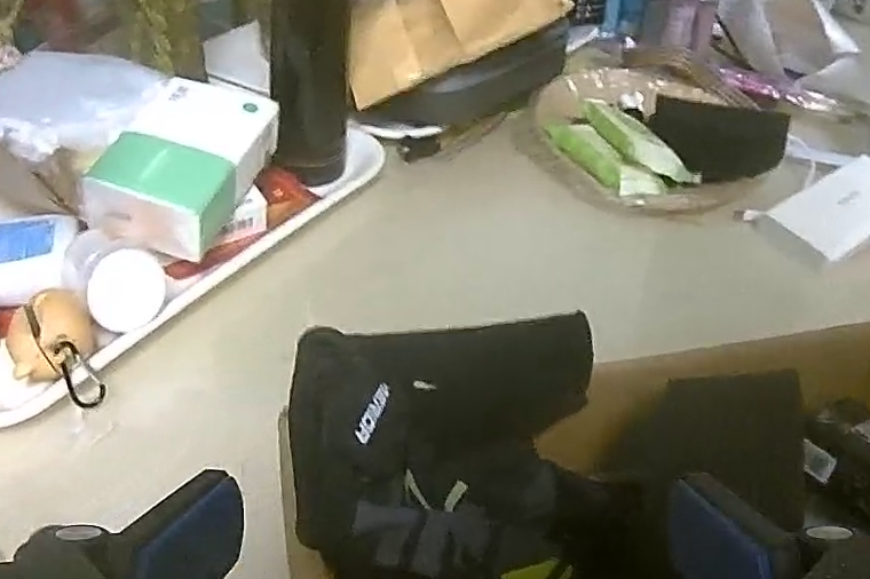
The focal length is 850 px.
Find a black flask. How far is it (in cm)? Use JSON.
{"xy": [313, 34], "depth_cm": 58.2}
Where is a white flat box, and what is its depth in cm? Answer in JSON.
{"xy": [839, 213], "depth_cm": 65.0}
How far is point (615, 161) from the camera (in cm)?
66.3
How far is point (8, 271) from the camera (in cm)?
47.4
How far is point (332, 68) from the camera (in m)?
0.605
